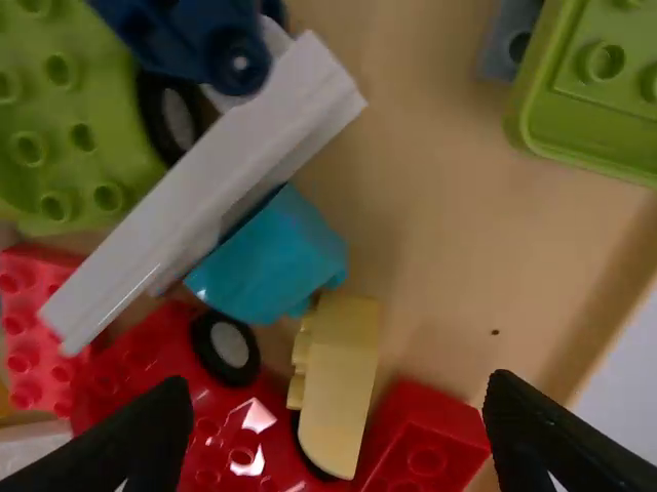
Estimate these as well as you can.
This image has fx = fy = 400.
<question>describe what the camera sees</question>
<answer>A close-up of colorful toy building bricks and wheeled pieces in a light tan bin, with two dark gripper fingers at the bottom edge.</answer>
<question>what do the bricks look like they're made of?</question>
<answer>Plastic</answer>
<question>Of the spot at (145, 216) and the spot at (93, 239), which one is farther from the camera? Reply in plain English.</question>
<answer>Of the spot at (93, 239) and the spot at (145, 216), the one farther from the camera is the spot at (93, 239).</answer>
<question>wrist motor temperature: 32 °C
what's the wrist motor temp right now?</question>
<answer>32 °C</answer>
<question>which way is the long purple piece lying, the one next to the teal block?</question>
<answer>It's white, not purple, and lies diagonally</answer>
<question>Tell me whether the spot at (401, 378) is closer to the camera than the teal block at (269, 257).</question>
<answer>no</answer>
